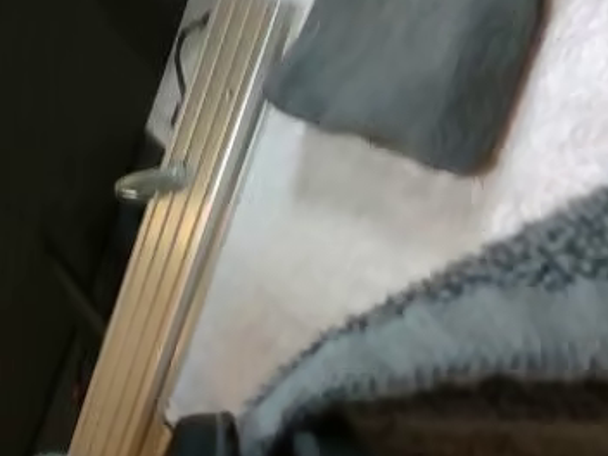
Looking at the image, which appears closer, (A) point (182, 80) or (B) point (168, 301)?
(B) point (168, 301)

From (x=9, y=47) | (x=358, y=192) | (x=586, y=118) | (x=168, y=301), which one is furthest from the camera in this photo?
(x=9, y=47)

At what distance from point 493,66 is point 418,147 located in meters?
0.043

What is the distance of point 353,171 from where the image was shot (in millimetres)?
509

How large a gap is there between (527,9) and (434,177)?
8.1 cm

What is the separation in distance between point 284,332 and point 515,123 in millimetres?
170

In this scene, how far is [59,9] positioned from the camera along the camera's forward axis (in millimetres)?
1069

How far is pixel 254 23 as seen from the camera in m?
0.589

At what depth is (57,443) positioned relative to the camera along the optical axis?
4.075 feet

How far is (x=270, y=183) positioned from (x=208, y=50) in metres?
0.106

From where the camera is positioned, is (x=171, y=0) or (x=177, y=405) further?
(x=171, y=0)

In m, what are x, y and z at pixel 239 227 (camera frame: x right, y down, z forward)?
(-0.036, -0.001, 0.588)

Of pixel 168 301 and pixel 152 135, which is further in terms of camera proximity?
pixel 152 135

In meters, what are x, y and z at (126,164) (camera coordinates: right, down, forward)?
(-0.200, -0.072, 1.181)

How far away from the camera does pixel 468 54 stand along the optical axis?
0.410 m

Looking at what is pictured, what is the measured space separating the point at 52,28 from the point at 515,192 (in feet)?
2.498

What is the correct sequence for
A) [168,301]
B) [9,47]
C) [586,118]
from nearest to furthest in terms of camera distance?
[586,118] → [168,301] → [9,47]

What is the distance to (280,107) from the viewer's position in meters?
0.520

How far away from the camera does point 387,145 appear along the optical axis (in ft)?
1.496

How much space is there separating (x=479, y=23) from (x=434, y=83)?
0.028 metres

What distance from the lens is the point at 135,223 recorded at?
3.810ft

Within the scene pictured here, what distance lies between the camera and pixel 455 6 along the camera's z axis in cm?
42.1

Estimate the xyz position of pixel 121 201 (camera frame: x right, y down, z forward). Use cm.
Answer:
(-20.8, -3.1, 119.2)
